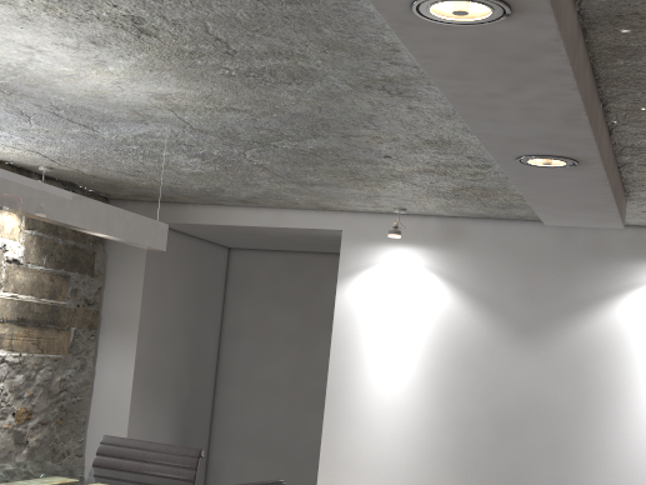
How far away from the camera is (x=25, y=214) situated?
358cm

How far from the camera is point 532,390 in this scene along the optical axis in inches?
246

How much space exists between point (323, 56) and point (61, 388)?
3.96 m

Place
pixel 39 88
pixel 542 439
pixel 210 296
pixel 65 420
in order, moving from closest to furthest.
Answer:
1. pixel 39 88
2. pixel 542 439
3. pixel 65 420
4. pixel 210 296

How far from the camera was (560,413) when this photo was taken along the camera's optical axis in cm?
619

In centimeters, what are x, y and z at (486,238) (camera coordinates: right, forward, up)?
(93, 644, 2)

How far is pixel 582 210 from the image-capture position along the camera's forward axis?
493 cm

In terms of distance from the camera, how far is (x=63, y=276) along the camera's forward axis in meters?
6.64

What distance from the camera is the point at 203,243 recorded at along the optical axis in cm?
791

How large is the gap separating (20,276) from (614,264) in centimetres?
331

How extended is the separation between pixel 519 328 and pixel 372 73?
3.16 metres

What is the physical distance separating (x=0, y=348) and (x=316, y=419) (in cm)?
272

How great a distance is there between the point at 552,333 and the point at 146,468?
2698 mm

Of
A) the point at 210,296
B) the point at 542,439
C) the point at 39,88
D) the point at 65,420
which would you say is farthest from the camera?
the point at 210,296

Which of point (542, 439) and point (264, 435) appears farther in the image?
point (264, 435)

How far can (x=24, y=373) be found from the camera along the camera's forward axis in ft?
20.6

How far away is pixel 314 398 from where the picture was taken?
8037 mm

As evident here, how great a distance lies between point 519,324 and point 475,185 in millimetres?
1252

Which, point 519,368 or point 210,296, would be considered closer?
point 519,368

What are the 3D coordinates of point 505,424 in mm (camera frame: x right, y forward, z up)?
(1022, 6269, -1023)

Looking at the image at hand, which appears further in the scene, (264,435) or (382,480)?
(264,435)

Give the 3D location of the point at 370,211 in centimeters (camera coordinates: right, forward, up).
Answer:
(28, 666, 18)

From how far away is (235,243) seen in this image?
26.2 ft
